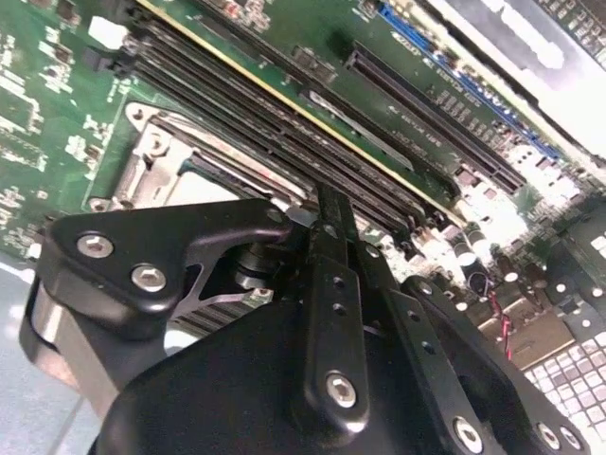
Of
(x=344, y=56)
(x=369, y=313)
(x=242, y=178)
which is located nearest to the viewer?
(x=369, y=313)

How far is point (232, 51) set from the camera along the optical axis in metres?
0.134

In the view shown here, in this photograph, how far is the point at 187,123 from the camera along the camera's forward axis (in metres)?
0.156

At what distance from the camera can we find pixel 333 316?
3.14 inches

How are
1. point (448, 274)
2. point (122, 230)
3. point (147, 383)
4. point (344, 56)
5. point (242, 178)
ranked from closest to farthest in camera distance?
1. point (147, 383)
2. point (122, 230)
3. point (344, 56)
4. point (242, 178)
5. point (448, 274)

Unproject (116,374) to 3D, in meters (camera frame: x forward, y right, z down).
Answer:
(0.062, -0.031, 0.025)

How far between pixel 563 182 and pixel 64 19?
0.212 m

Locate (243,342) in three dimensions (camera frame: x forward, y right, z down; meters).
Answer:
(0.073, -0.011, 0.023)

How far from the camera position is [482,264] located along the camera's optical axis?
0.187 metres

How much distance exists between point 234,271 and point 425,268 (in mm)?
121

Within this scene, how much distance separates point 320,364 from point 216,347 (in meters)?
0.019

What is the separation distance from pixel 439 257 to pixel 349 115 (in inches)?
3.56

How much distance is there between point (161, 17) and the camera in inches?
5.02

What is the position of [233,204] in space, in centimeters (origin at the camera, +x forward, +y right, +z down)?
(10.7, -1.9, -0.6)

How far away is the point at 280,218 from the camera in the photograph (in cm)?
11.3

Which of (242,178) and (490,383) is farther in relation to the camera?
(242,178)

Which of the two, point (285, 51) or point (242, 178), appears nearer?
point (285, 51)

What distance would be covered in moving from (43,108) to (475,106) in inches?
7.04

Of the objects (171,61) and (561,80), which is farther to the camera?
(171,61)

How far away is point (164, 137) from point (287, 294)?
0.312 feet

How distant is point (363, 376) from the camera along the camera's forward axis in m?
0.068

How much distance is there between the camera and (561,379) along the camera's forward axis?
165mm

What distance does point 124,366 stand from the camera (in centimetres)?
6.4
